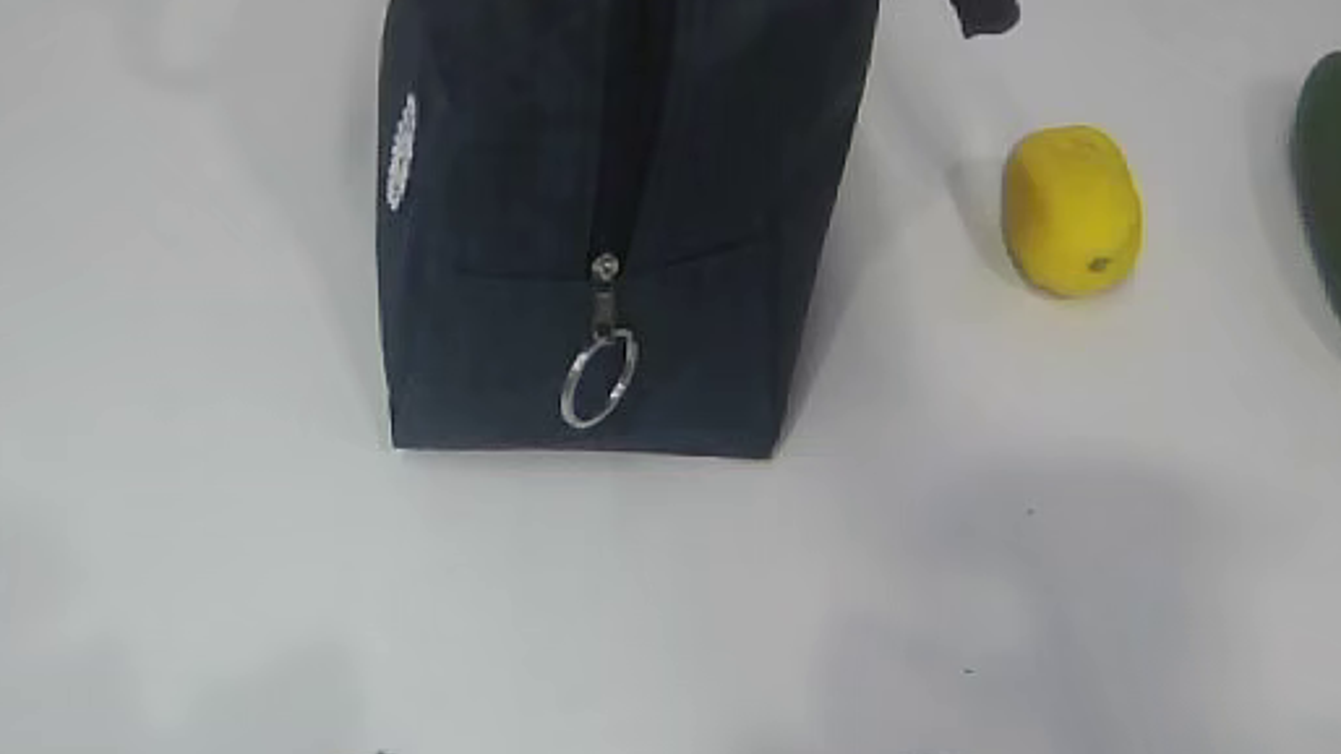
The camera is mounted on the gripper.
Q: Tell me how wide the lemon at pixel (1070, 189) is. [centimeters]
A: 4.9
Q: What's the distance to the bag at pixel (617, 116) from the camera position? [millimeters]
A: 311
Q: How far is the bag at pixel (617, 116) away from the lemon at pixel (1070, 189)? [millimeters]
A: 228
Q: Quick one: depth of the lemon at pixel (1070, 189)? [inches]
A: 18.4
